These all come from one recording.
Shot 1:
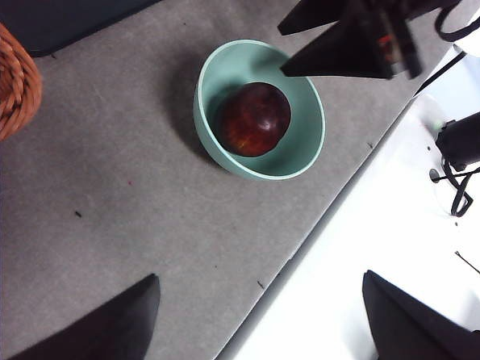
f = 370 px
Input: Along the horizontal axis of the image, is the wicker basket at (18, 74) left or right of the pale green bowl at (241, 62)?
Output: Left.
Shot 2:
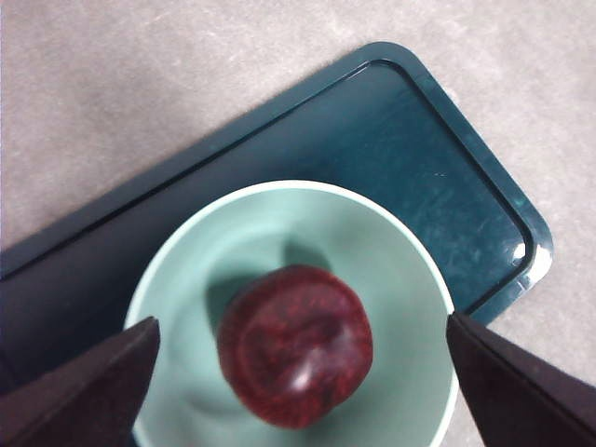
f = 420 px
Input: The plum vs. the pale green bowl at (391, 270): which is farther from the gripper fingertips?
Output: The pale green bowl.
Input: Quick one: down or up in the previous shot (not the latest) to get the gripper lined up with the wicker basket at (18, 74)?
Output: Up.
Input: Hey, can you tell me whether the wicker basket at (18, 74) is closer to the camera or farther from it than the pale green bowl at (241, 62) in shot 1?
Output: Closer.
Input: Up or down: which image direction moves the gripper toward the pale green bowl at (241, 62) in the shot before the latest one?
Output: Up.
